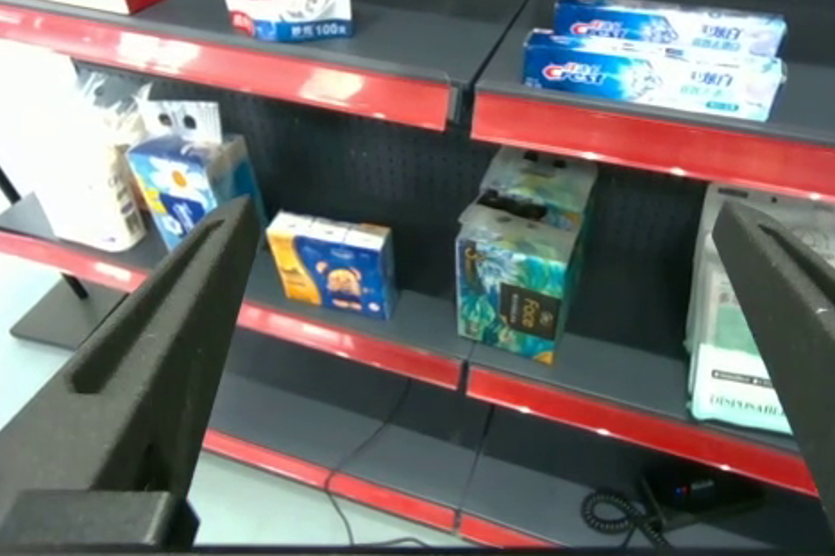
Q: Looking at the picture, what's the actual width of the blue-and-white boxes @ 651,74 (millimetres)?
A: 46
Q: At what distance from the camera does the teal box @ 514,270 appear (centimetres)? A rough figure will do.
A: 67
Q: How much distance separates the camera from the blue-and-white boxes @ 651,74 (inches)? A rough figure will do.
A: 18
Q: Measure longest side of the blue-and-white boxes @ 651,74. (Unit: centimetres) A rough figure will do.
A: 20
